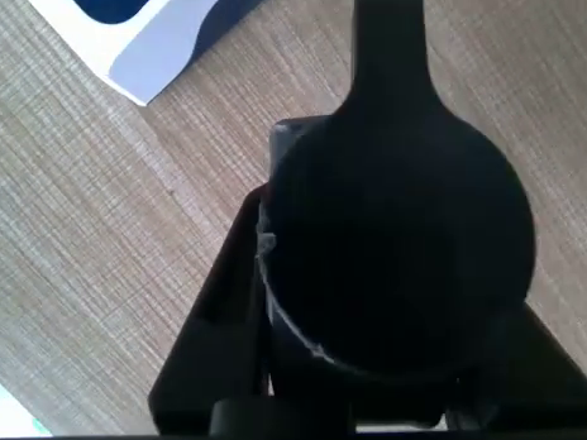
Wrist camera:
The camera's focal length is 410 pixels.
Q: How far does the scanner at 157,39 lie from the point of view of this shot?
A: 0.134 metres
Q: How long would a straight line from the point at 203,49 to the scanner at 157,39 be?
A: 0.035 metres
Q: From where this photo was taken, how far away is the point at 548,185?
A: 0.185 metres
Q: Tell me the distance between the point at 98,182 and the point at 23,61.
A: 0.058 metres
